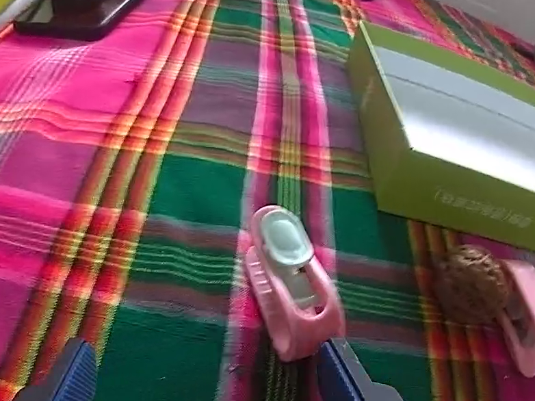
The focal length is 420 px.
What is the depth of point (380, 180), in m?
0.172
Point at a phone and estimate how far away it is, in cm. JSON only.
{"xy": [86, 5], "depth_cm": 27.0}
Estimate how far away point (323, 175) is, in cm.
18.7
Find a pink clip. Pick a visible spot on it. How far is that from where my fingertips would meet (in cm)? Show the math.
Where the fingertips would meet: pixel (204, 347), depth ≈ 13.1 cm
Pink clip: pixel (295, 292), depth ≈ 12.4 cm
Ahead = object depth − fingertip depth = 12.4 − 13.1 = -0.7 cm
Right of the fingertips ≈ 2.7 cm
Down from the fingertips ≈ -1.8 cm
Total distance = √(ahead² + right² + down²) = √((-0.7)² + 2.7² + (-1.8)²) = 3.3 cm
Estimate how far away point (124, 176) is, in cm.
17.4
